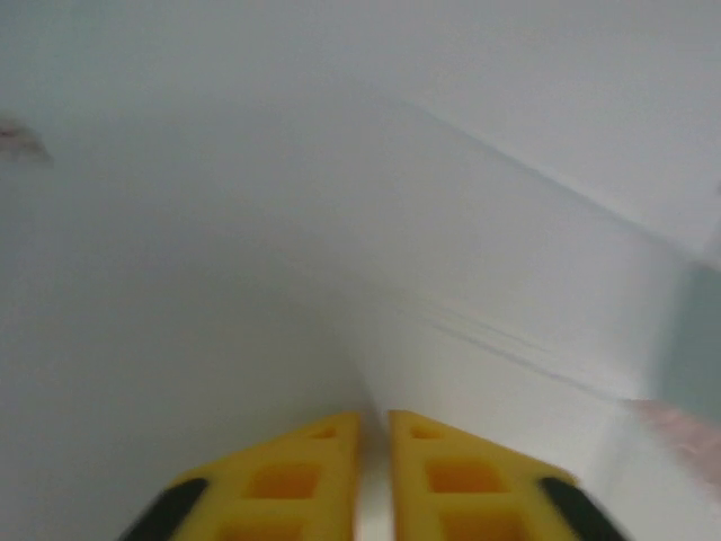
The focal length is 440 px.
The surface at 127,457 further away than the surface at 615,398? Reply YES or NO.

NO

The surface at 515,178 further away than the surface at 168,129? Reply YES or NO.

YES

The surface at 58,455 further away than the surface at 653,440? Reply YES or NO.

NO

From the camera, how far is the surface at 331,68?

around 0.098 m

What distance is there between the surface at 615,398 and the surface at 58,455?

around 0.145 m

